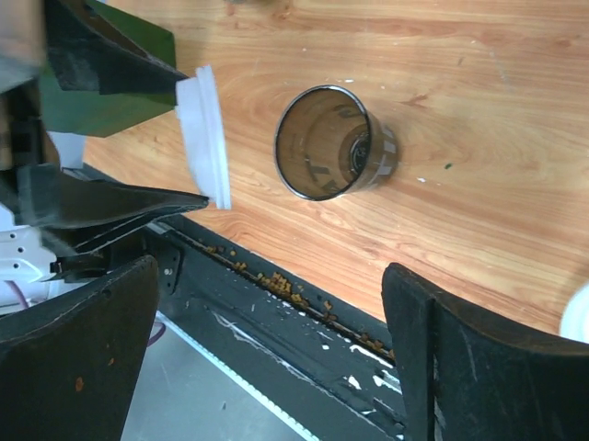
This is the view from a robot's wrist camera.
### What's the depth of point [399, 17] in this frame?
0.363 m

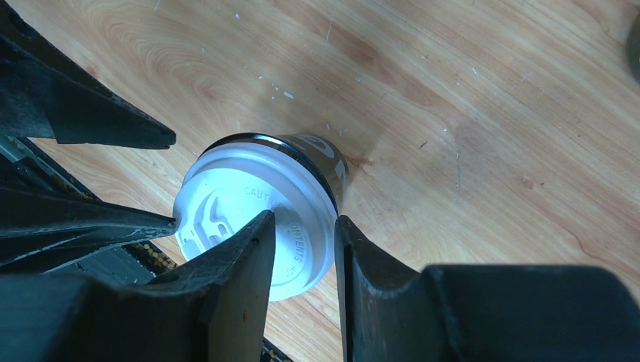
### What's the depth of point [429, 69] in this frame?
0.213 m

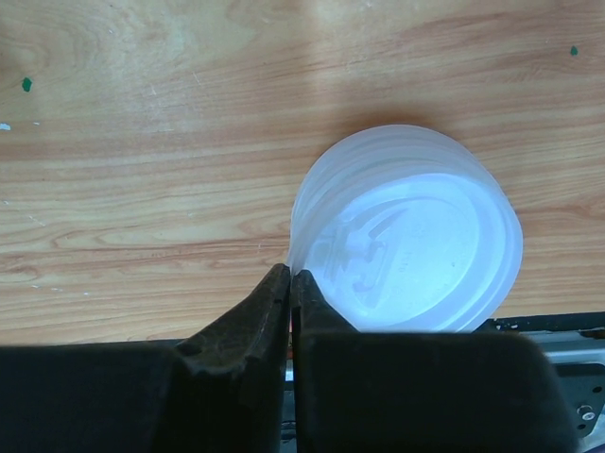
### What's the depth of point [601, 159] in this frame?
0.193 m

